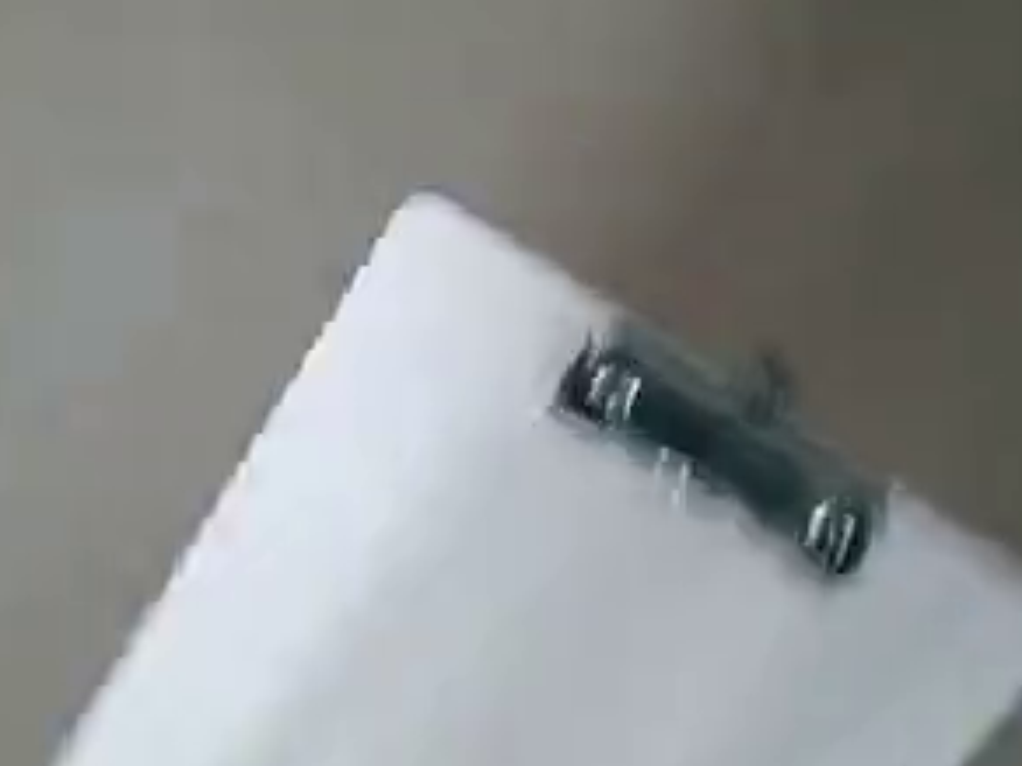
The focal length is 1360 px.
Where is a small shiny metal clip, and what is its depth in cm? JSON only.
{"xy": [635, 389], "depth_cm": 37.3}
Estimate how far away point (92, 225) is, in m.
0.367
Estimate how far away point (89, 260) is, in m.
0.370
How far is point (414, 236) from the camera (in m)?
0.364
